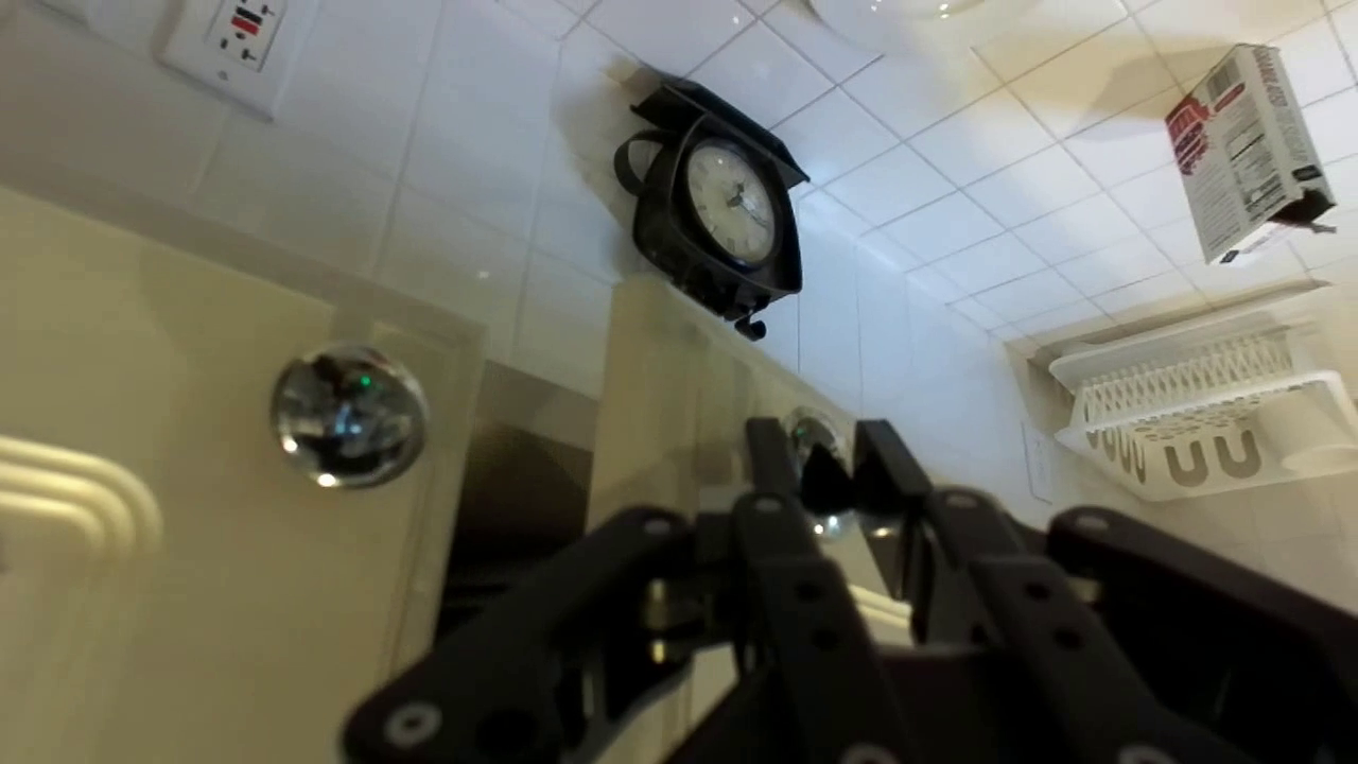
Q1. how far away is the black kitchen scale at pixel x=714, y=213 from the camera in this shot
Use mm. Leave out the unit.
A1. 719

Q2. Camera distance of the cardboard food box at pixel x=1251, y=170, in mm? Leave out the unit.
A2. 643

